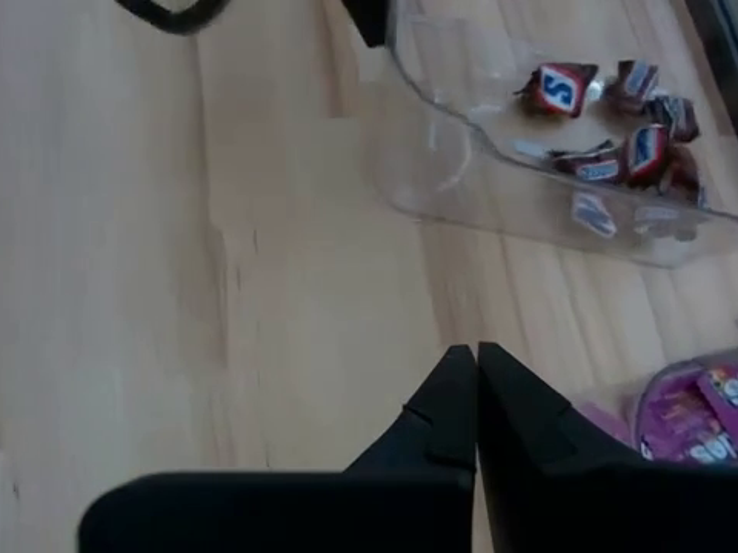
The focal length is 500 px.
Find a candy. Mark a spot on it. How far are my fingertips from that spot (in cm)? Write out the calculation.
Where the fingertips would meet: pixel (462, 366), depth ≈ 10.9 cm
Candy: pixel (554, 92), depth ≈ 32.0 cm
Ahead = object depth - fingertip depth = 32.0 - 10.9 = 21.1 cm
Right of the fingertips ≈ 8.0 cm
Down from the fingertips ≈ -13.9 cm
Total distance = √(ahead² + right² + down²) = √(21.1² + 8.0² + (-13.9)²) = 26.5 cm
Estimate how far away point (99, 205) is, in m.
0.25
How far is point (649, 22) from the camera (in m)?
0.40
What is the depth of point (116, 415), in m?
0.23
